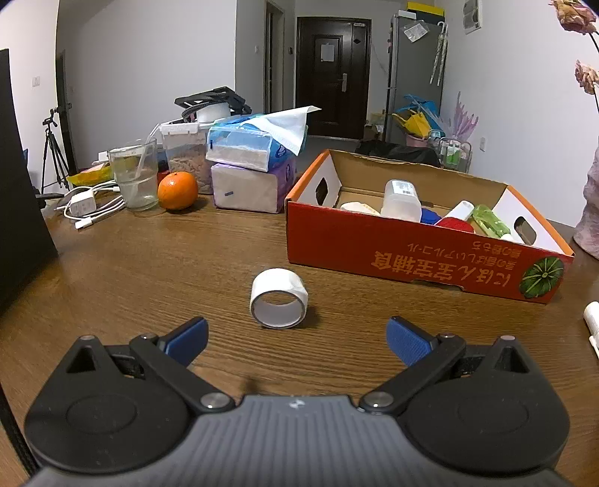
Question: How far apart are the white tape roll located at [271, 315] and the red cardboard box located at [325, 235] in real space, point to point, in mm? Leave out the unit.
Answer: 94

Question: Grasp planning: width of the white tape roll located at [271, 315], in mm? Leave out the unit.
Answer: 43

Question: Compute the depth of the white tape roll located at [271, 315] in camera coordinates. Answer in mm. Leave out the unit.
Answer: 222

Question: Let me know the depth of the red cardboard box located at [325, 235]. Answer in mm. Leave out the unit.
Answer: 269

